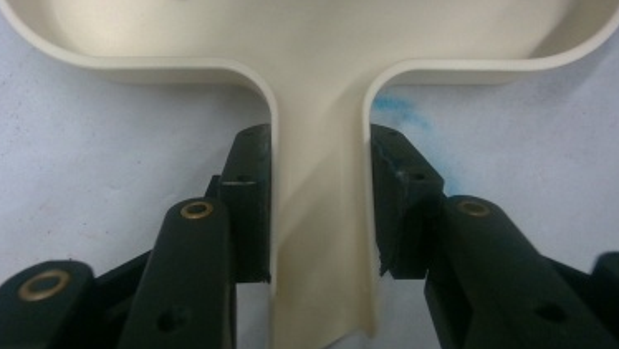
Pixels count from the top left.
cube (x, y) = Not in this picture.
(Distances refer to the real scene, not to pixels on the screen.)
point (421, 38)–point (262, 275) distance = 81mm.
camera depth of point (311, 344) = 94mm.
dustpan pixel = (320, 30)
